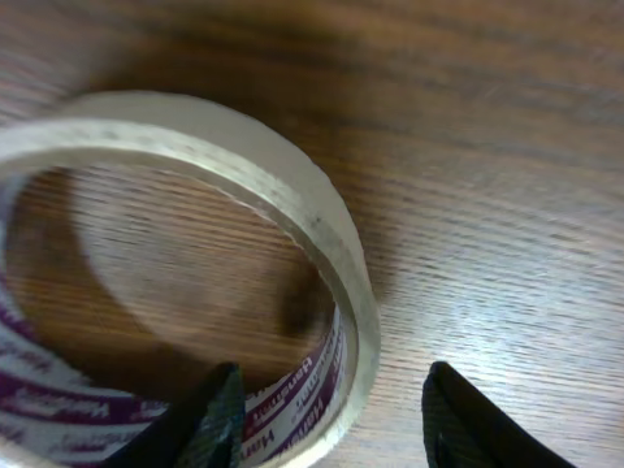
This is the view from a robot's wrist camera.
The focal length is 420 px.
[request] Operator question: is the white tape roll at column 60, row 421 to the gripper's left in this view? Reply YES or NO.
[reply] YES
